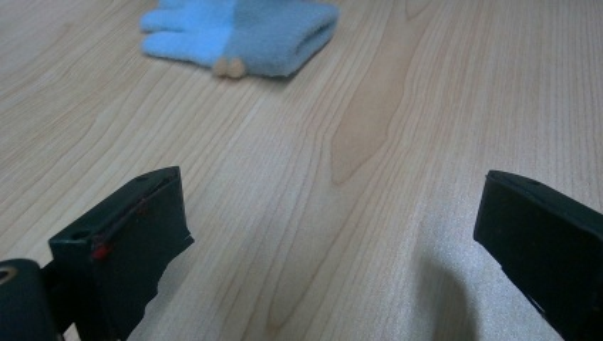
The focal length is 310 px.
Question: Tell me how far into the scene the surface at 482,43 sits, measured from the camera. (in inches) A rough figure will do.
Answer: 7 inches

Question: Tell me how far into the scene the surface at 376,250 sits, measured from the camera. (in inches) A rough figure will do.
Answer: 4 inches

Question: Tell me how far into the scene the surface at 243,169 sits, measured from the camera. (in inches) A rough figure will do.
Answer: 5 inches

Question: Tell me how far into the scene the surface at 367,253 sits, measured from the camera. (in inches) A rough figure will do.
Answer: 4 inches

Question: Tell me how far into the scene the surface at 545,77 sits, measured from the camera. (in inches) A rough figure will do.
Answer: 6 inches

